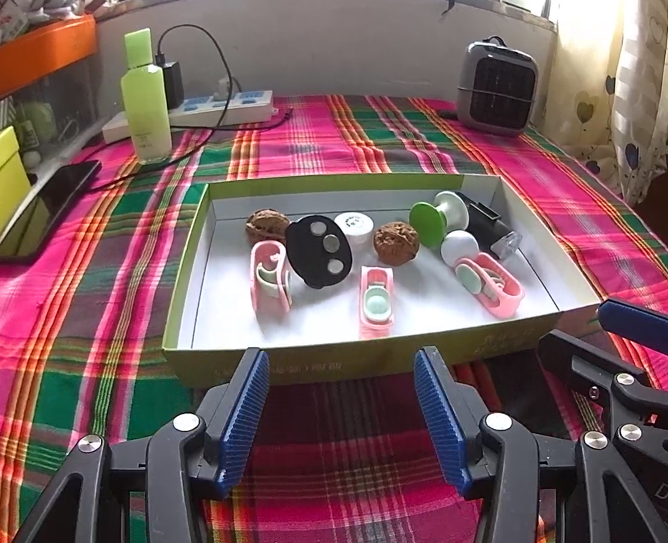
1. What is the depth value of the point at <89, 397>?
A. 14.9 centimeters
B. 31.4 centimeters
A
